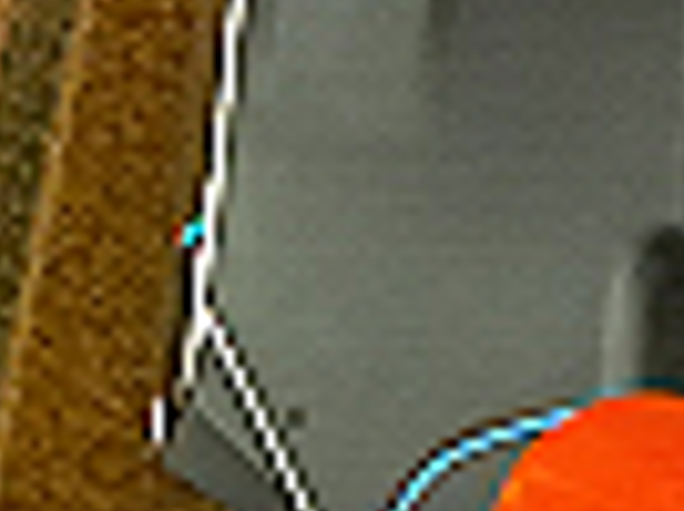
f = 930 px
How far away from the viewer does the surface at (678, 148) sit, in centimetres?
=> ~43.7 cm
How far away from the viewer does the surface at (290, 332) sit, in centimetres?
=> ~40.1 cm
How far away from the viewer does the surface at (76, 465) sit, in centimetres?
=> ~67.8 cm
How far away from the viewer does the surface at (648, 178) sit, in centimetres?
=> ~43.2 cm
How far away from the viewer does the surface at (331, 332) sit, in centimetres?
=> ~40.3 cm
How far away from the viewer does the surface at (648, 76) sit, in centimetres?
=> ~44.3 cm
